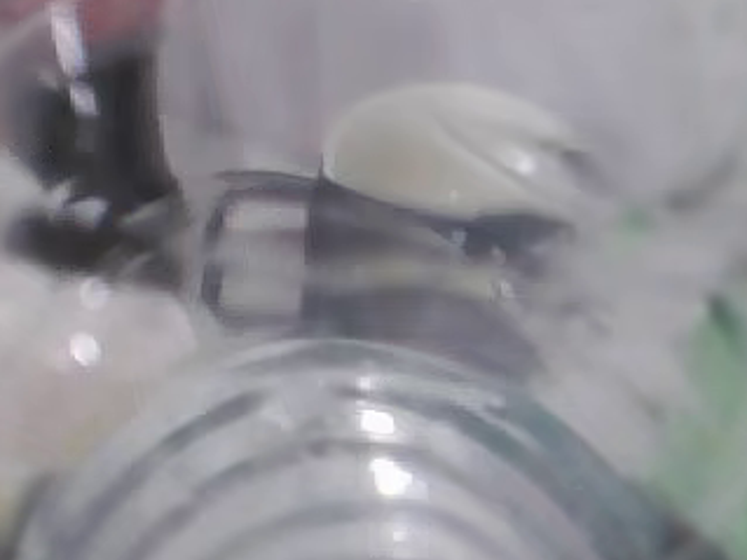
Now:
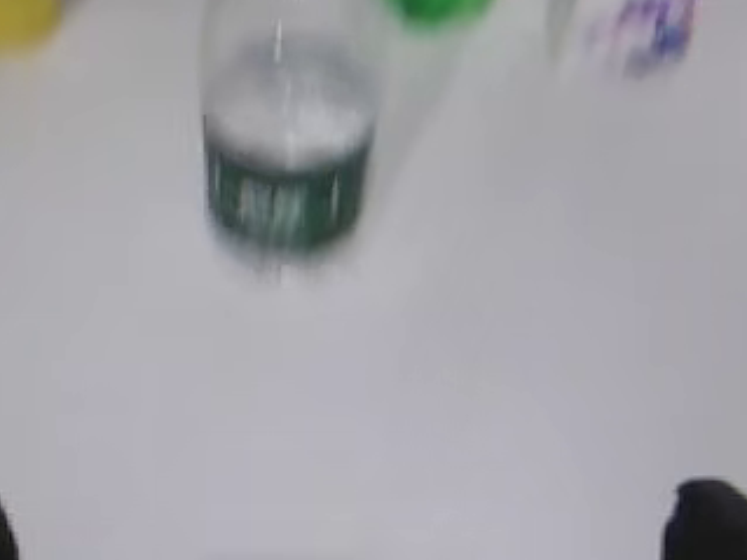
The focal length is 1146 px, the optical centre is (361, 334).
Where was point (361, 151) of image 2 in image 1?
out of view
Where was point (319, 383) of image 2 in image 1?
out of view
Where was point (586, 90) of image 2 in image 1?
out of view
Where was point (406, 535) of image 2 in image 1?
out of view
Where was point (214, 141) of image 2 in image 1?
out of view
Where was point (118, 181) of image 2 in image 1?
out of view
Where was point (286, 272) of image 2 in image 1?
out of view
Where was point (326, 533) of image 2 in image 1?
out of view
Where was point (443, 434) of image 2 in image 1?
out of view
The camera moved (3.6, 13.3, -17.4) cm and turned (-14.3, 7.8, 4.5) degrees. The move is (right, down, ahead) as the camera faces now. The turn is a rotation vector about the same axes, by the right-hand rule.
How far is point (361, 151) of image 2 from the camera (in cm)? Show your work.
Same point in image 1: out of view, so can't triangulate
Depth by eye ≈ 36.6 cm
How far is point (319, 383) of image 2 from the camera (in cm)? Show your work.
Same point in image 1: out of view, so can't triangulate
Depth by eye ≈ 40.2 cm
